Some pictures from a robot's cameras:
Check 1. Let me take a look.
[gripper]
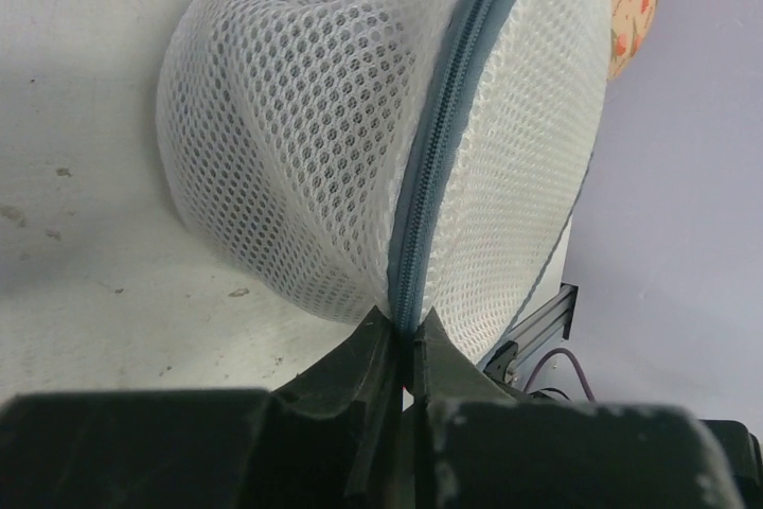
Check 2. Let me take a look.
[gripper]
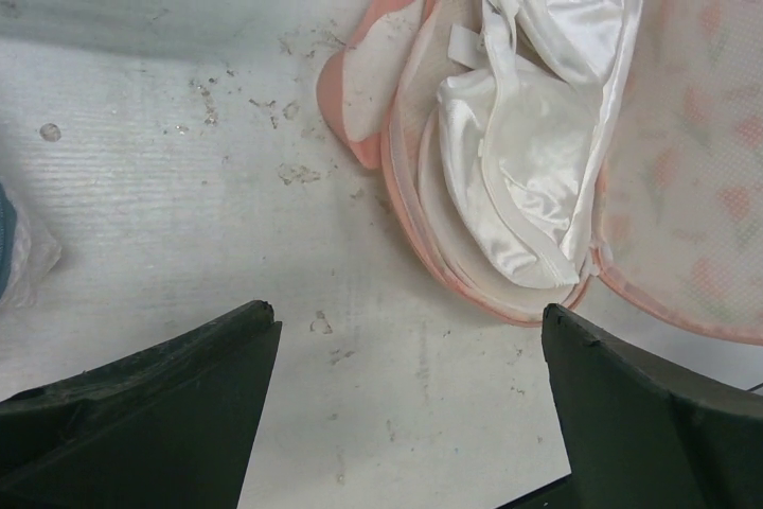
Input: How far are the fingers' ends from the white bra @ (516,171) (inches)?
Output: 5.9 inches
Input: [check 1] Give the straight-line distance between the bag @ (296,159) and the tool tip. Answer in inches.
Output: 2.3 inches
